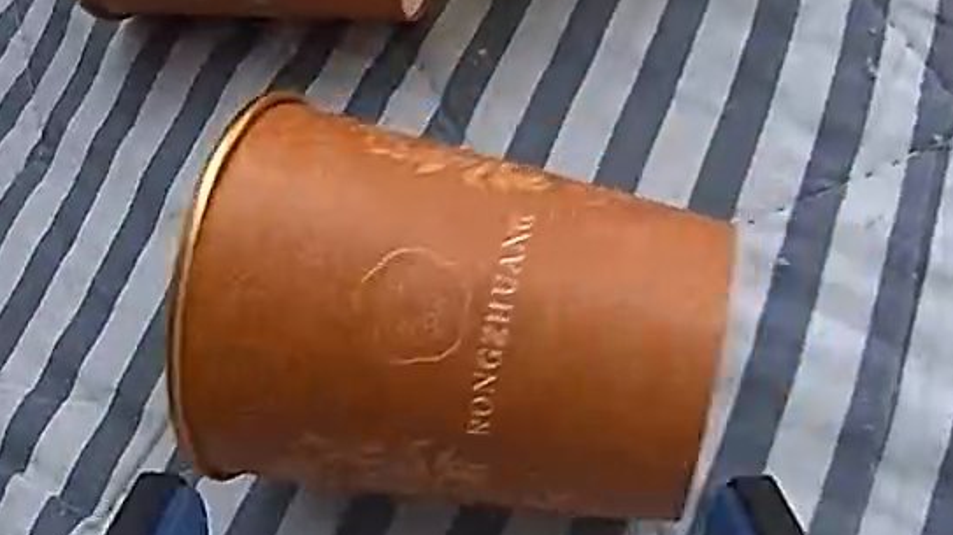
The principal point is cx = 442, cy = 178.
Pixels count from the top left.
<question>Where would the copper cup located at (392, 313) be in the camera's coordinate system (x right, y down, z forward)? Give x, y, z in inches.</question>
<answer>(-0.3, 0.6, 6.3)</answer>
